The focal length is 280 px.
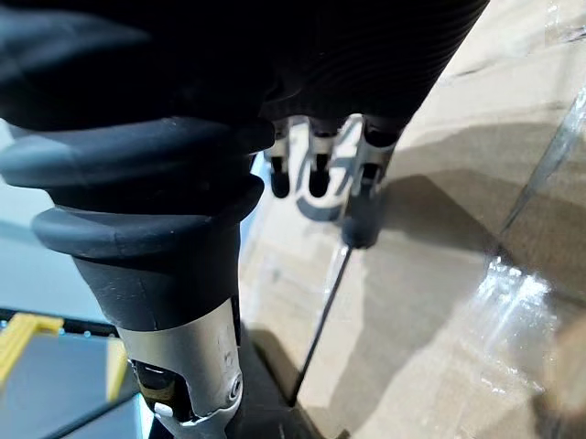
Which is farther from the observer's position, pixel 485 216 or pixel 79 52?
pixel 485 216

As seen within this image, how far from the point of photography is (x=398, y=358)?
0.121m

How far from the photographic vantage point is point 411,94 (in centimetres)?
7.8

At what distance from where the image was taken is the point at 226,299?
7.8cm

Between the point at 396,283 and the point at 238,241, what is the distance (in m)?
0.092

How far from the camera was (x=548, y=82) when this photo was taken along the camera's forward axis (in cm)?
10.8

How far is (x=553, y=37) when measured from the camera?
4.35 inches

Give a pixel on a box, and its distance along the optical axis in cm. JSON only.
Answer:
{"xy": [439, 302], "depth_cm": 11.4}

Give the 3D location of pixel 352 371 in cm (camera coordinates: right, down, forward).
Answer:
(3.2, 7.1, 14.1)

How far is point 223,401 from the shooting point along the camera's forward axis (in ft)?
0.302

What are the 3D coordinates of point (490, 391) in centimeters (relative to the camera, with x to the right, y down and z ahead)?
(6.6, 5.3, 9.2)

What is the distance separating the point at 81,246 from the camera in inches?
2.09

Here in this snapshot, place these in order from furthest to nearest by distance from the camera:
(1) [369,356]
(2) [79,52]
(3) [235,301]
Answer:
(1) [369,356], (3) [235,301], (2) [79,52]

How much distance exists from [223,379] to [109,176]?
71mm

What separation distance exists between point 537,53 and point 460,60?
3.7cm

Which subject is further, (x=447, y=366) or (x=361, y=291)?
(x=361, y=291)

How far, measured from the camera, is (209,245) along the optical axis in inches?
2.45

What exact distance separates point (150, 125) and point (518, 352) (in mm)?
120
